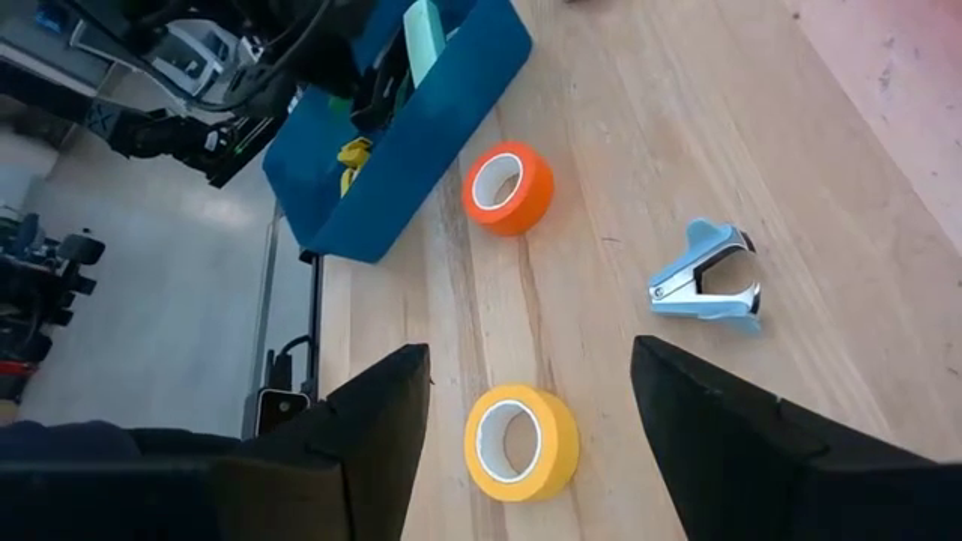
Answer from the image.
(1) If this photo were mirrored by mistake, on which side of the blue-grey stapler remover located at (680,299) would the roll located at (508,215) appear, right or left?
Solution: right
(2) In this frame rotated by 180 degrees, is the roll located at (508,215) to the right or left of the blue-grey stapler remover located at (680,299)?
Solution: right
